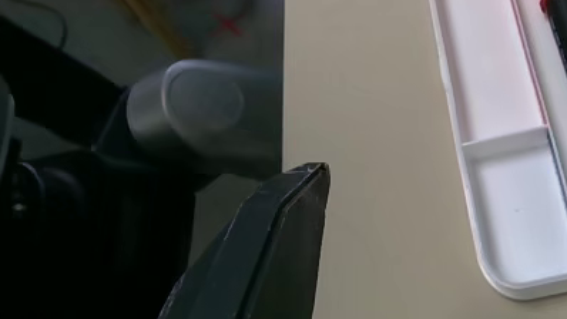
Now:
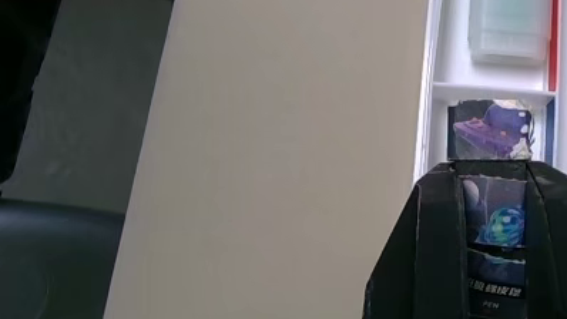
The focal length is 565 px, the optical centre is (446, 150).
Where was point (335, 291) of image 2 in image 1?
[433, 307]
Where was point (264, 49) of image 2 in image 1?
[345, 160]
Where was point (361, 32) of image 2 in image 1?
[406, 130]
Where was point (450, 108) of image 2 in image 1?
[480, 158]
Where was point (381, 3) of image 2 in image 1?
[414, 108]
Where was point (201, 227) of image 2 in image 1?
[330, 289]
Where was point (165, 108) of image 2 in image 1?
hidden
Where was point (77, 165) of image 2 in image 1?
out of view
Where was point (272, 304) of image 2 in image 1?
out of view
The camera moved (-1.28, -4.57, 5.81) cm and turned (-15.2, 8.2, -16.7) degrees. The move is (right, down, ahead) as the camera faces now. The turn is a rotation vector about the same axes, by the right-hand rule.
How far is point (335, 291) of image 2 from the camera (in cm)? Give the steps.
In image 1: (433, 307)
Lens distortion: small
With the camera's turn undone = (433, 307) rotated by (15.2, -8.2, 16.7) degrees = (331, 135)
Shift in y = 135 - 291 = -156 px
Pixels from centre = 135 - 150 = -15 px
Depth = (focal length × move down - pixels from centre × move ahead) / shift = (565 × (-4.57) - (-15) × 5.81) / (-156) = (-2582.05 - (-87.15)) / (-156) = -2494.9 / (-156) = 16.0 cm
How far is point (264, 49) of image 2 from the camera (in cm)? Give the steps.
In image 1: (345, 160)
Lens distortion: small
With the camera's turn undone = (345, 160) rotated by (15.2, -8.2, 16.7) degrees = (278, -38)
Shift in y = -38 - 49 = -87 px
Pixels from centre = -38 - 150 = -188 px
Depth = (focal length × move down - pixels from centre × move ahead) / shift = (565 × (-4.57) - (-188) × 5.81) / (-87) = (-2582.05 - (-1092.28)) / (-87) = -1489.77 / (-87) = 17.1 cm
